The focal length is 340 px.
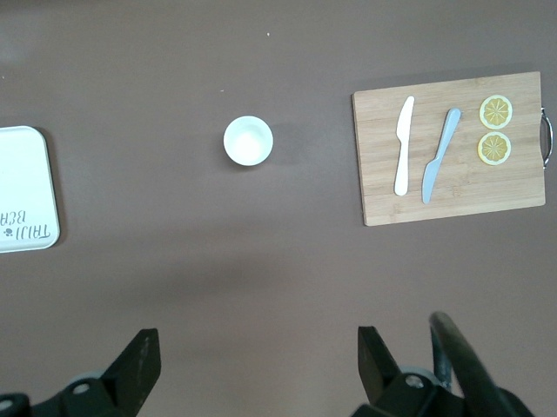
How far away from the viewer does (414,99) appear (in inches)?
23.09

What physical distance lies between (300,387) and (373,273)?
263 millimetres

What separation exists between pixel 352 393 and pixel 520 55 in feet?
2.291

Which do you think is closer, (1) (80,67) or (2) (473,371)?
(2) (473,371)

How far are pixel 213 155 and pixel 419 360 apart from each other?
0.550 metres

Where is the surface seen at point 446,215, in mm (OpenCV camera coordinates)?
(303, 9, 611)

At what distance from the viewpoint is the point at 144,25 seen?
58.2cm

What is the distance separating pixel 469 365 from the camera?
0.097 metres

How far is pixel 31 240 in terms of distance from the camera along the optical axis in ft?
2.000

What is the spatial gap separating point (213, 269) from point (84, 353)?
0.298 metres

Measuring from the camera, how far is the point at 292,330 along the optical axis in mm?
636

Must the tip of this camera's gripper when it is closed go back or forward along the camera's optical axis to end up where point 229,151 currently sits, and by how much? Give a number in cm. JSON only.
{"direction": "forward", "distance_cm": 36.8}

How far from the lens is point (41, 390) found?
641 mm

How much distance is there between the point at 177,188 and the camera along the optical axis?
1.997 feet

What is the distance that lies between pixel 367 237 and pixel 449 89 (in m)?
0.298

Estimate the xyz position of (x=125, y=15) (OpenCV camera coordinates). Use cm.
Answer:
(-26.9, -33.9, 58.0)

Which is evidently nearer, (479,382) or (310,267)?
(479,382)

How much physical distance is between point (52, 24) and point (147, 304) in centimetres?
52.3

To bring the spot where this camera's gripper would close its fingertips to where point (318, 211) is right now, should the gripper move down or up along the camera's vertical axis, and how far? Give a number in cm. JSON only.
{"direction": "up", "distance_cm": 5.7}

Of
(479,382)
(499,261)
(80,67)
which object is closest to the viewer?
(479,382)

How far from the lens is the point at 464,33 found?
23.19 inches

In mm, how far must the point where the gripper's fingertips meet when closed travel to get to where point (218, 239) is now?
466

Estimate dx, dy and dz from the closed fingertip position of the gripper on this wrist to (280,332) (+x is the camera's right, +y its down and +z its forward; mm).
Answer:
(11, 172, 472)

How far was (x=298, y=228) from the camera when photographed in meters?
0.618

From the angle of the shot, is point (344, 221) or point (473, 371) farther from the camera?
point (344, 221)

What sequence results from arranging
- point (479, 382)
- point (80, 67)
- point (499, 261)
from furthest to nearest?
1. point (499, 261)
2. point (80, 67)
3. point (479, 382)

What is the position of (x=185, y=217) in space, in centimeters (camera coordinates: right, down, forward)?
(-17.3, 1.4, 61.4)
